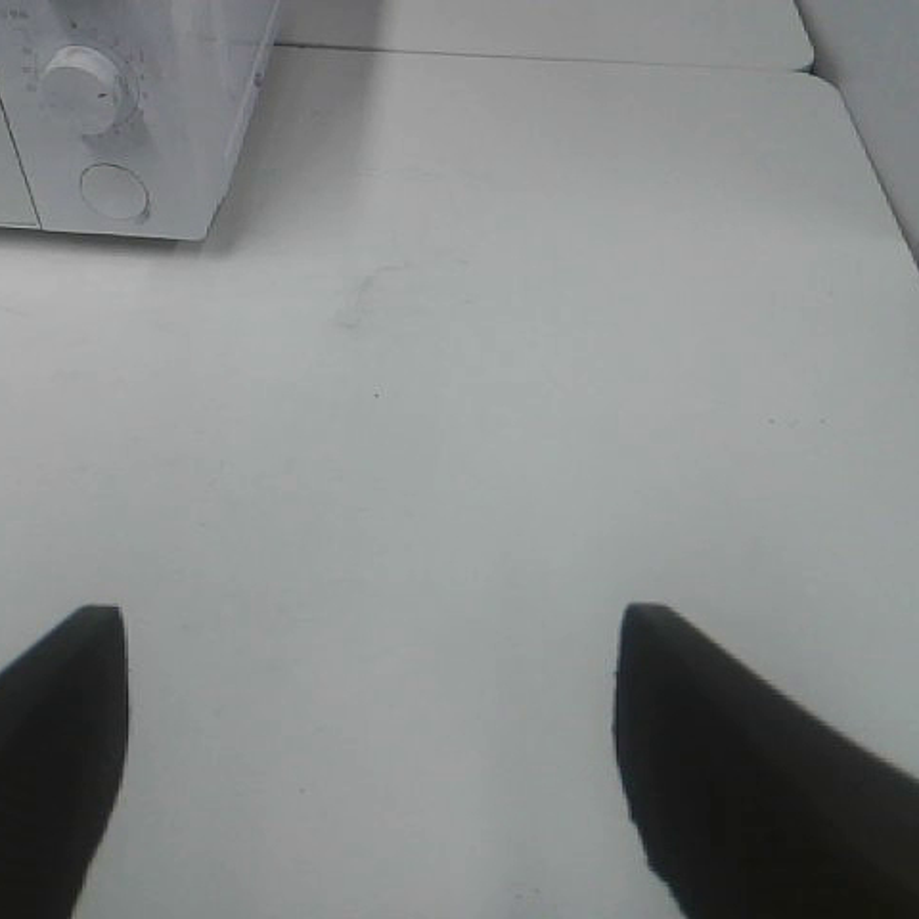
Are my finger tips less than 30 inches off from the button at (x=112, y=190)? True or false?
True

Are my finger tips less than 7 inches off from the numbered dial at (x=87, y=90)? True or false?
False

